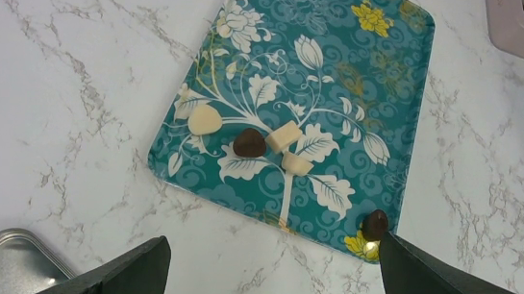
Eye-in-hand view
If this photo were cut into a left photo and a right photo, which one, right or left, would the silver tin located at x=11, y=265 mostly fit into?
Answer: Left.
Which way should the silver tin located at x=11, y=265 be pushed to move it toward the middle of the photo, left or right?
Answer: Right.
